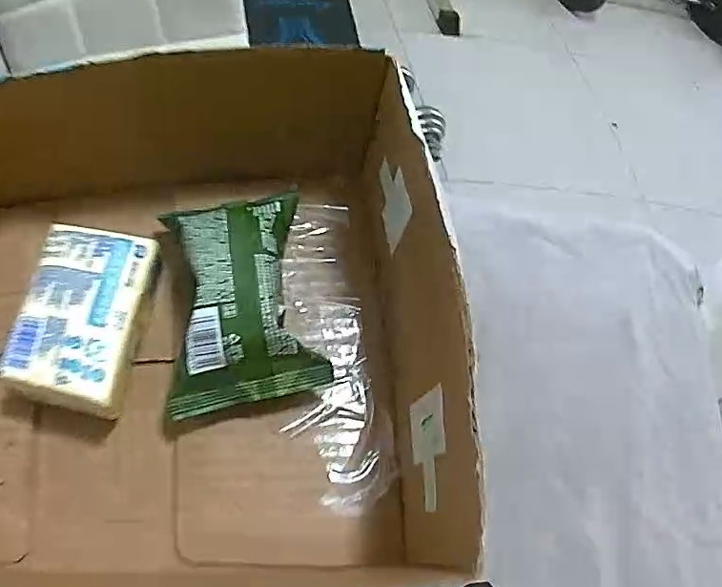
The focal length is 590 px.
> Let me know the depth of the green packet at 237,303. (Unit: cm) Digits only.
27.3
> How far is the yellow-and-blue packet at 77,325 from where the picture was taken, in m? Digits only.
0.263
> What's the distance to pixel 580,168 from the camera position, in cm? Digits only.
144.2
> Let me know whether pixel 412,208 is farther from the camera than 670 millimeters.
No.
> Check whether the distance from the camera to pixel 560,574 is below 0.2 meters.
No.
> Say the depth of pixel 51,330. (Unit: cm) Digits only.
25.9
